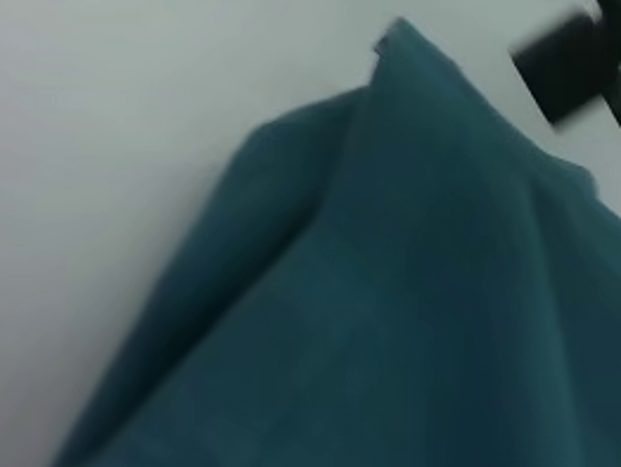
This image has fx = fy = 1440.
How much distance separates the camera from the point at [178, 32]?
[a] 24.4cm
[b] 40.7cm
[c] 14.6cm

[b]

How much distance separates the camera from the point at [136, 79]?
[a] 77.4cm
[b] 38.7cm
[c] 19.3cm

[b]

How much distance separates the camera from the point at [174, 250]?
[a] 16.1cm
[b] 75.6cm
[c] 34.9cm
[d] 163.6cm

[c]

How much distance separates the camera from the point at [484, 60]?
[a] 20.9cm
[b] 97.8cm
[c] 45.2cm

[c]

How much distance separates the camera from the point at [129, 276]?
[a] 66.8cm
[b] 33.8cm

[b]

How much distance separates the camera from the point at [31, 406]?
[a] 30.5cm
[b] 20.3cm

[a]

